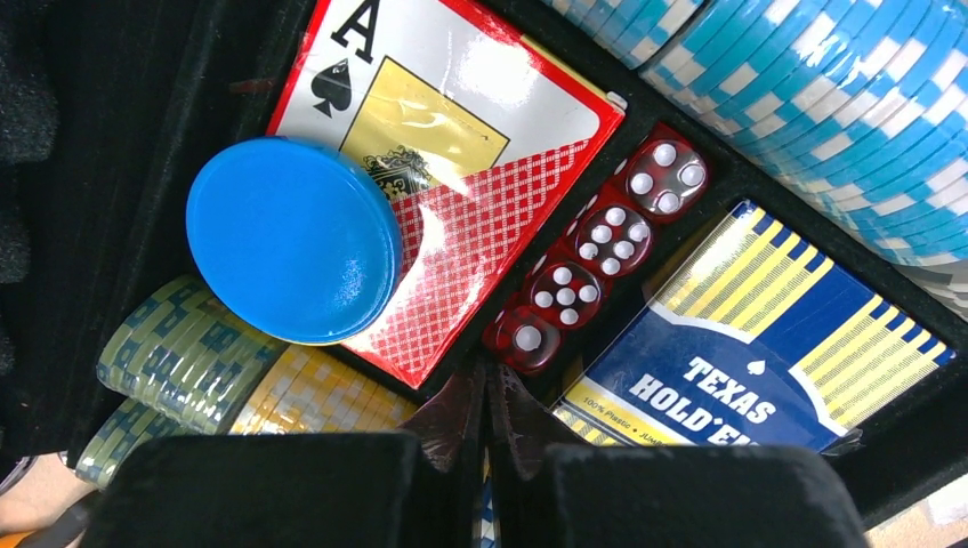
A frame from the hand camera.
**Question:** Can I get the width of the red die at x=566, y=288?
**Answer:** About 0.016 m

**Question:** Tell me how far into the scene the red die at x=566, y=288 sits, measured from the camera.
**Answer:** About 0.120 m

